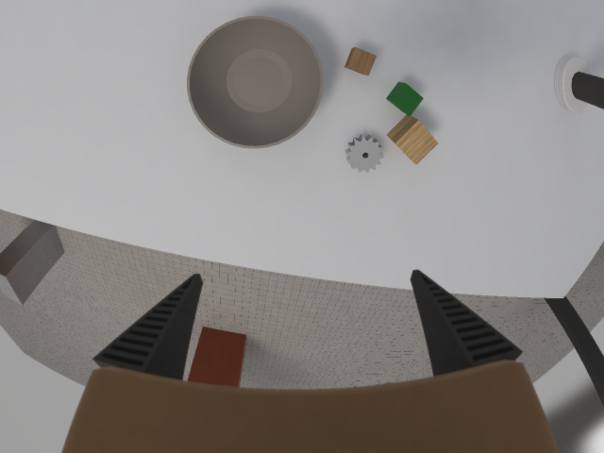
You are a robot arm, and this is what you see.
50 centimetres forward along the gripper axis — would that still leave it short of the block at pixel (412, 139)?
nope
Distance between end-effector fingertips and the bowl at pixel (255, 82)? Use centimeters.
24.1 centimetres
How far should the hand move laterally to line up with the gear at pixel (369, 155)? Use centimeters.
7.6 centimetres to the right
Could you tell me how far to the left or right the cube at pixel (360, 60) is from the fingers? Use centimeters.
5.6 centimetres to the right
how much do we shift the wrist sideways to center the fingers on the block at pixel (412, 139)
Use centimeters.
11.7 centimetres to the right
